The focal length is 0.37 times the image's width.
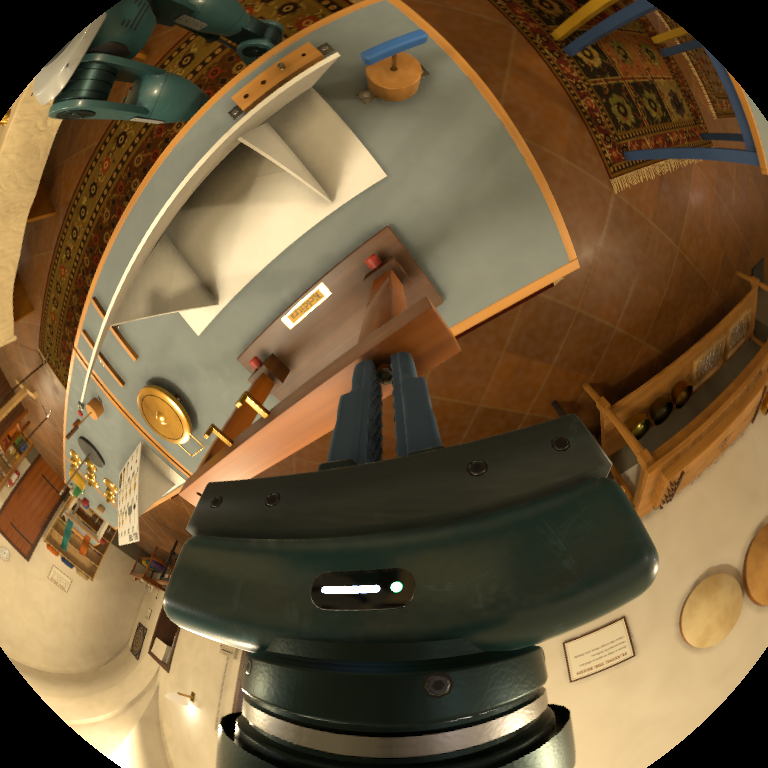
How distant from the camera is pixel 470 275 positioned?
1.263 feet

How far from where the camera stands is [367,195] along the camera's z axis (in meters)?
0.33

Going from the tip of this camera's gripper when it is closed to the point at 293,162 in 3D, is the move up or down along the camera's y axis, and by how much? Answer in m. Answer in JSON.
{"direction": "up", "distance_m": 0.253}

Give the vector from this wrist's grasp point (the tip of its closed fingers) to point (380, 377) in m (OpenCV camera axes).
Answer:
(-0.003, 0.003, -0.005)

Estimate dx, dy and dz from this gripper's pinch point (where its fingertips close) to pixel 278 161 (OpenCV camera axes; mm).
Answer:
(-98, -198, 35)

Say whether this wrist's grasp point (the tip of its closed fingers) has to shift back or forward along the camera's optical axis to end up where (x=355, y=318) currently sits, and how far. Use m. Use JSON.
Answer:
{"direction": "forward", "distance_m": 0.260}

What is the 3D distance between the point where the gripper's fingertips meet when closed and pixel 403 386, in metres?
0.04

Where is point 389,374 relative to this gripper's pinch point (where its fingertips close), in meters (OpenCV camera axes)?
(0.002, 0.001, -0.002)

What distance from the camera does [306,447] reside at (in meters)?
1.66

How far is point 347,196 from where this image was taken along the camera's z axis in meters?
0.32

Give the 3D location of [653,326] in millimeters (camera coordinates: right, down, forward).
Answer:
(1661, -354, 1133)

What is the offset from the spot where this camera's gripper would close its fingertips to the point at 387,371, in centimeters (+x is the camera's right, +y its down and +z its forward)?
(0.1, 0.0, -0.7)

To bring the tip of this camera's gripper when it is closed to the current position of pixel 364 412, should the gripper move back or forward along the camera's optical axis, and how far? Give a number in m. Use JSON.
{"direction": "back", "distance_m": 0.044}

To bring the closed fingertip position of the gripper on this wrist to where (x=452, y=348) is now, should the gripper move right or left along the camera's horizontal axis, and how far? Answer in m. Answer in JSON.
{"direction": "right", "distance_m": 0.035}

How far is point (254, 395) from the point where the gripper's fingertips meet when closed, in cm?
29.0

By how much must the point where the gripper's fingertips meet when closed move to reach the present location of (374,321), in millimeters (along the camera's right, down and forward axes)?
(-8, -36, 34)

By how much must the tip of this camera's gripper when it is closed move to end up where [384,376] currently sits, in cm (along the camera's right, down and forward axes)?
(-0.1, 0.2, -0.2)
